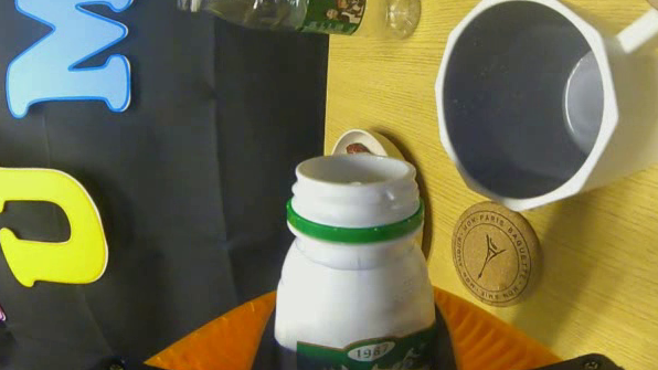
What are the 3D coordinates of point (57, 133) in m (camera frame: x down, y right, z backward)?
(-0.091, -0.507, -0.527)

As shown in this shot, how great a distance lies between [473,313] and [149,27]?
0.661 m

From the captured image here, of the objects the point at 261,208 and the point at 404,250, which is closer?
the point at 404,250

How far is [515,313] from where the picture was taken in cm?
21.4

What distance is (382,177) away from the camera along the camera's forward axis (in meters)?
0.100

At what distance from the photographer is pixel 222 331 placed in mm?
110

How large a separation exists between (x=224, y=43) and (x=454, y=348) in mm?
622

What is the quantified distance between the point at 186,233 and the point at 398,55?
520 millimetres

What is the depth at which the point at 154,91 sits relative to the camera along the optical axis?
1.838 feet

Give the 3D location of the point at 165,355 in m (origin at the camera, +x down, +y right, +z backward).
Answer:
(0.060, -0.050, -0.090)

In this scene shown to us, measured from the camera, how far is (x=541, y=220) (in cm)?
19.2

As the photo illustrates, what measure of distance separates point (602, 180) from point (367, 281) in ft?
0.246

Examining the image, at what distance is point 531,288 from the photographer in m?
0.199

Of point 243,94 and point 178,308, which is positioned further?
point 178,308

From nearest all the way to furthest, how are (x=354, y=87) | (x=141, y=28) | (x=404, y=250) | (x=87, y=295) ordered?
(x=404, y=250)
(x=354, y=87)
(x=141, y=28)
(x=87, y=295)

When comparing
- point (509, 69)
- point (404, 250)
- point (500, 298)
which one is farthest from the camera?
point (500, 298)

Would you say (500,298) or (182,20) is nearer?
(500,298)

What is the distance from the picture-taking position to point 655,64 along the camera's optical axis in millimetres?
78

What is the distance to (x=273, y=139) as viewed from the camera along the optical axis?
25.14 inches

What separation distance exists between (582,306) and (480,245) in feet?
0.296

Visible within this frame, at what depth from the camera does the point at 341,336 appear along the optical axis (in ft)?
0.317

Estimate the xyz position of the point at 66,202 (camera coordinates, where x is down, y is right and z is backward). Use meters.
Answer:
(0.054, -0.500, -0.557)

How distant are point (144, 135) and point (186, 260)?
0.279 meters
